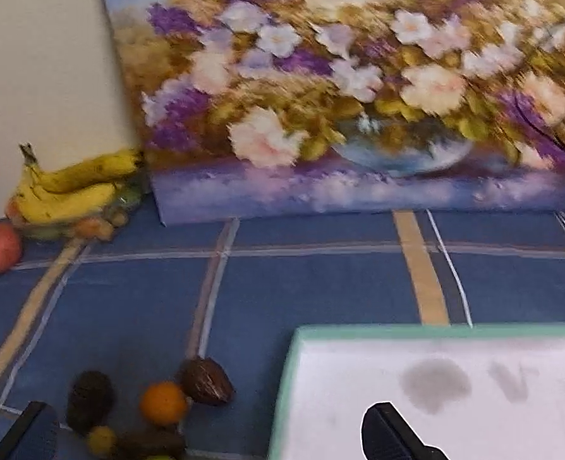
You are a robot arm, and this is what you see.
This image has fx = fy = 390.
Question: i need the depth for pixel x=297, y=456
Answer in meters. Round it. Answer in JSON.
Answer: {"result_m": 0.23}

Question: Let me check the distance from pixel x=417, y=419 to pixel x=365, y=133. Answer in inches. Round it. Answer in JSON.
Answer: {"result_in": 12}

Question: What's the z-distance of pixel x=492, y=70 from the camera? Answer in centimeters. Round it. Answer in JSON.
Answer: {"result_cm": 37}

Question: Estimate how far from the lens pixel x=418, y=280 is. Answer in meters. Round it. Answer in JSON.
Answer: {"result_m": 0.35}

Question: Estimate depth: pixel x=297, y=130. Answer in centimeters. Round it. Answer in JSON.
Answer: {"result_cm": 43}

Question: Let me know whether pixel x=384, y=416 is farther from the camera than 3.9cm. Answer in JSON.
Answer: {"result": true}

